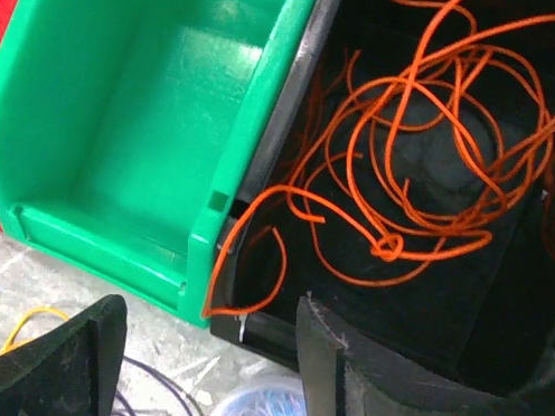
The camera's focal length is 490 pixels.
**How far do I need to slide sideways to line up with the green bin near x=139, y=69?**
4.5 centimetres to the left

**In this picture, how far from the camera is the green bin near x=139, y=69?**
27.1 centimetres

